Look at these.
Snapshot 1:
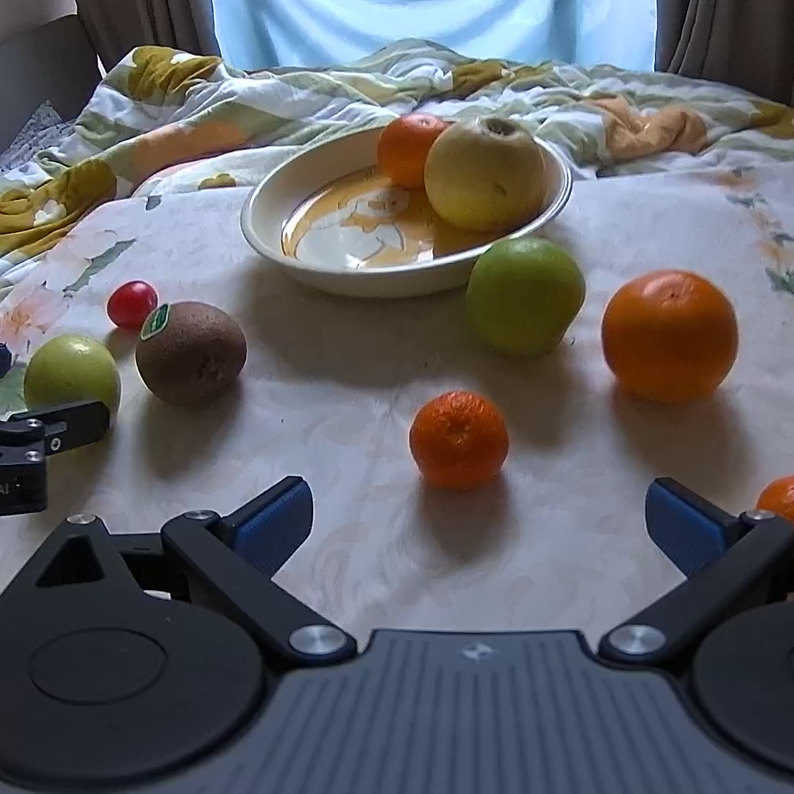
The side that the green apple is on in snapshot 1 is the right.
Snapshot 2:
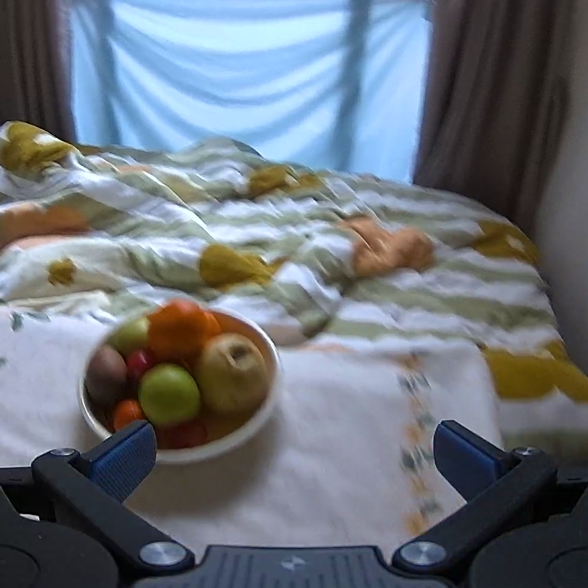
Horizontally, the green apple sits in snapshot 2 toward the left.
